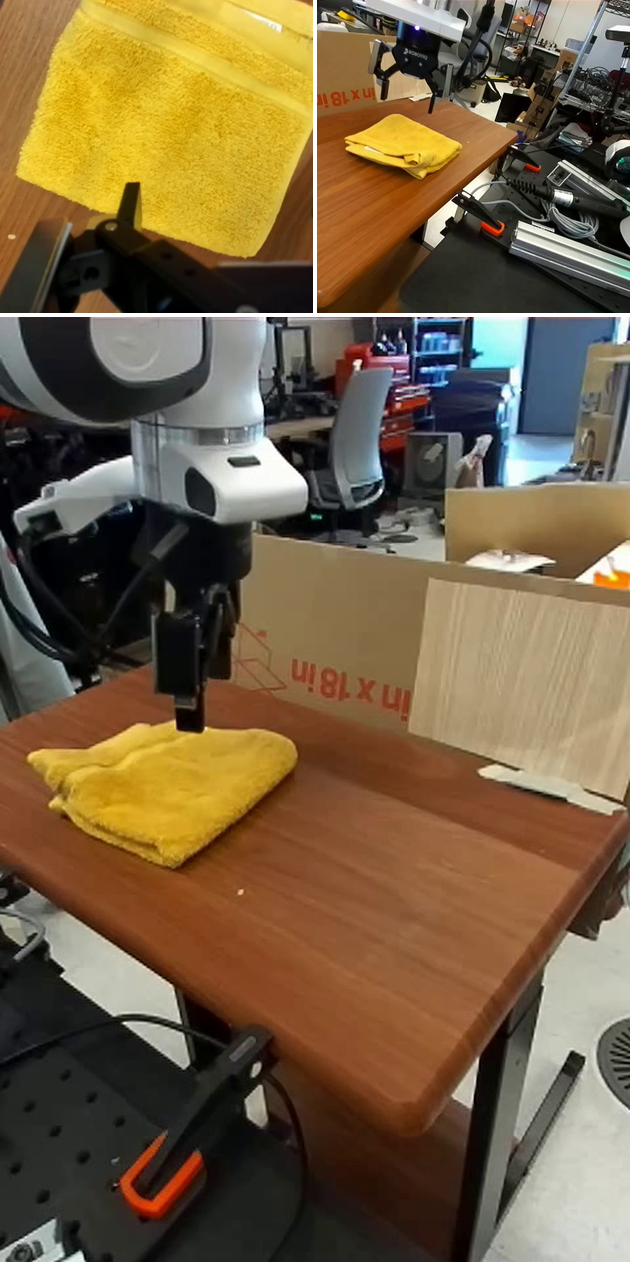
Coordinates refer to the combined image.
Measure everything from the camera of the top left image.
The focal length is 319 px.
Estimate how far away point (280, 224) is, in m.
0.258
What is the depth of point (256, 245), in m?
0.254
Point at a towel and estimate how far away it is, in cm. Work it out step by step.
Position in the image: (174, 126)
Edges: (51, 53), (305, 144)
Apparent span = √((305 − 51)² + (144 − 53)²) = 270 px
True span ≈ 18.9 cm
Depth = focal length × true span ÷ apparent span = 319 × 18.9 ÷ 270 = 22.3 cm
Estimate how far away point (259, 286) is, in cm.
8.5
